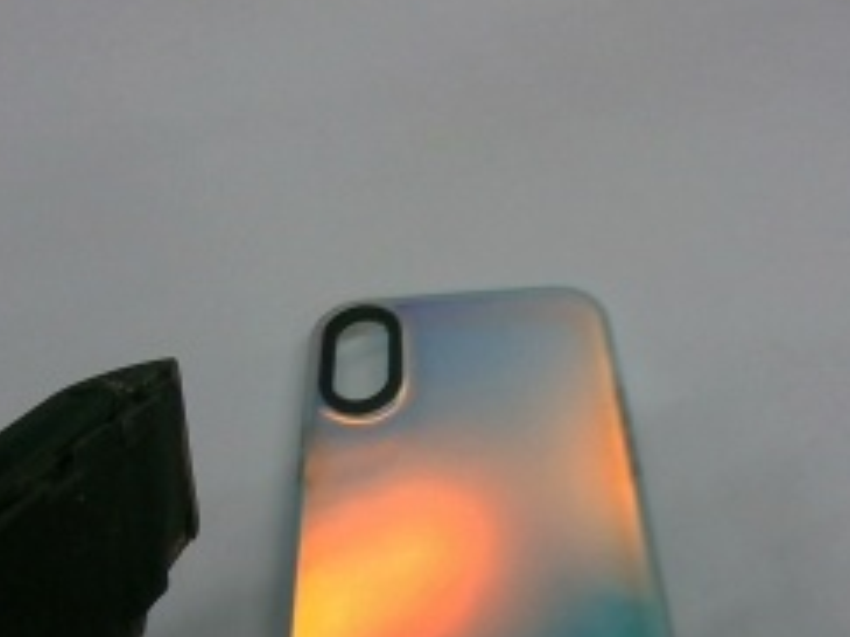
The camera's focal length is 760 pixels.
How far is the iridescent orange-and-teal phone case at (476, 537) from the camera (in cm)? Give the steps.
Physical size ≈ 7.2 cm
Opposite edges: (299, 537), (645, 537)
Size in pixels = 645 - 299 = 346 px
Depth = focal length * physical size / size in pixels = 760 * 7.2 / 346 = 15.8 cm
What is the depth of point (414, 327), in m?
0.19
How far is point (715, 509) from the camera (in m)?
0.17
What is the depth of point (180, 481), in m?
0.09
